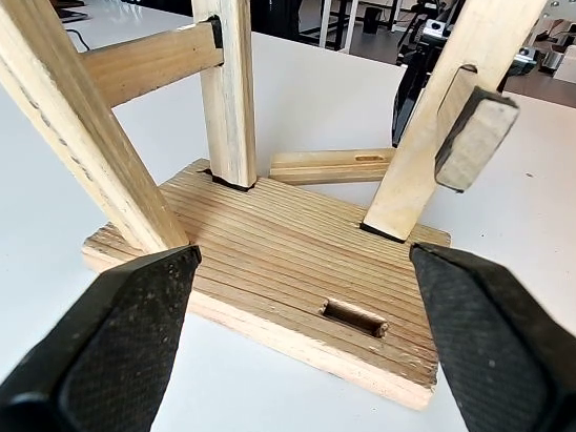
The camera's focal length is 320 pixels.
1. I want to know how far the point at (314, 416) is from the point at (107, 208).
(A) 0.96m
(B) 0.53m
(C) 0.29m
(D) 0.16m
D
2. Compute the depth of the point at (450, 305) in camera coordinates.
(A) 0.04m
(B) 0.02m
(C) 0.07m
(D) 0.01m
C
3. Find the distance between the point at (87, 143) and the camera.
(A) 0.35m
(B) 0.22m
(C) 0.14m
C
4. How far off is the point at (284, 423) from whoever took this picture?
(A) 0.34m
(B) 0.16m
B
